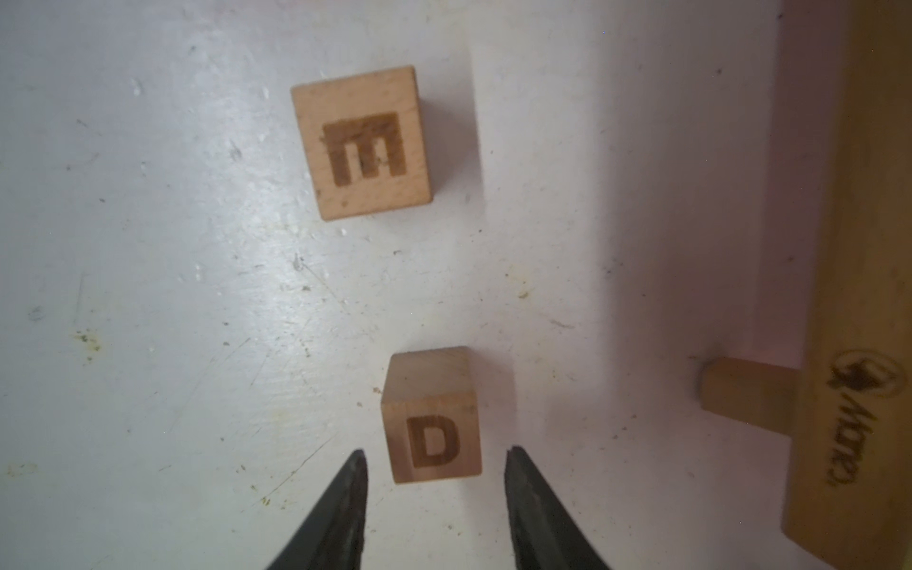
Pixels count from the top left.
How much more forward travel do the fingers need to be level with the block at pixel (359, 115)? about 2.5 cm
